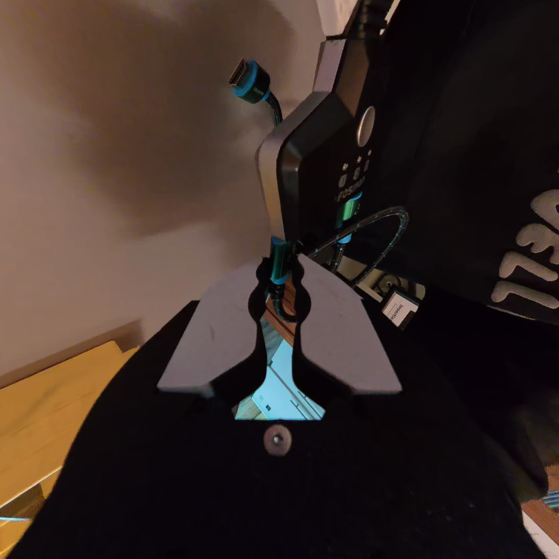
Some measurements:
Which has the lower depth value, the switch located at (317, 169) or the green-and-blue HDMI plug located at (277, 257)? The switch
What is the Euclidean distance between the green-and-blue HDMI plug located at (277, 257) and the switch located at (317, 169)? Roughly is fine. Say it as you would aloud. Forty-six millimetres
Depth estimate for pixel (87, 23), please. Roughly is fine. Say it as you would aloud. One hundred twenty millimetres
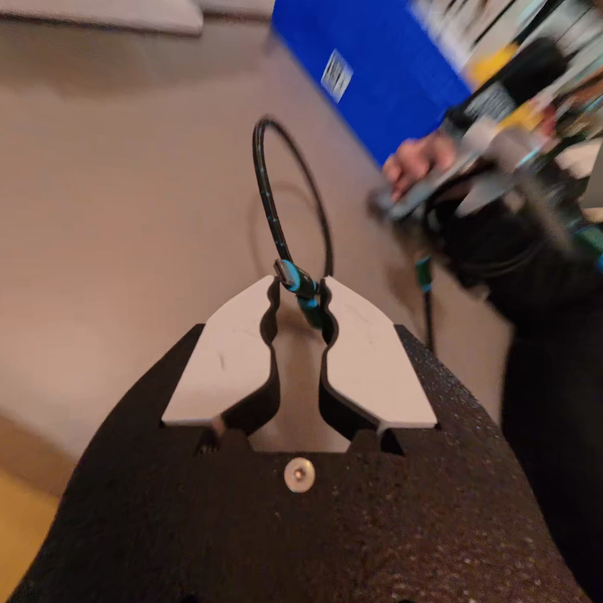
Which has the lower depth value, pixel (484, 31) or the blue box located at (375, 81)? The blue box located at (375, 81)
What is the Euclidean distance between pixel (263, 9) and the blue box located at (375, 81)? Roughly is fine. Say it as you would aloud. Two hundred eighteen millimetres
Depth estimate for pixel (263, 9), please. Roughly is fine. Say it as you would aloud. Three hundred seventy millimetres
